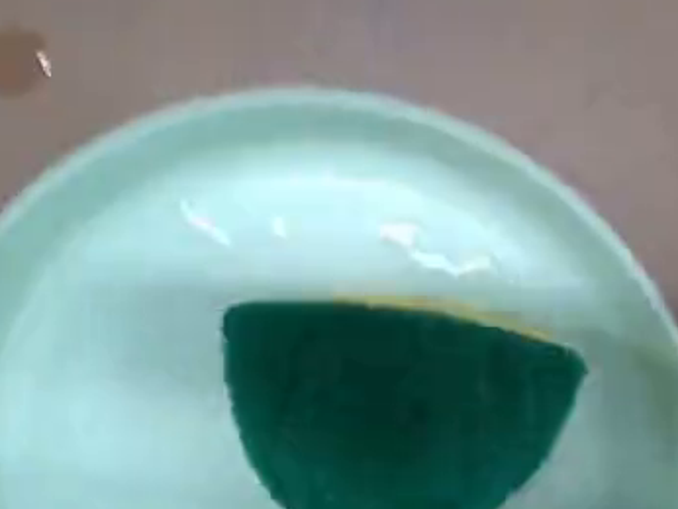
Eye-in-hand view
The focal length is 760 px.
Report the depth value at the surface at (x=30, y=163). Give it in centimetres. 19.5 cm
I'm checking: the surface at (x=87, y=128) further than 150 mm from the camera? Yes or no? yes
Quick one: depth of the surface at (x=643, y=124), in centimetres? 16.9 cm
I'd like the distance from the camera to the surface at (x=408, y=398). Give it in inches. 4.7 in
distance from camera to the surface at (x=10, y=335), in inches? 7.4 in
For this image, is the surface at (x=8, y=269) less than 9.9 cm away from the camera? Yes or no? no
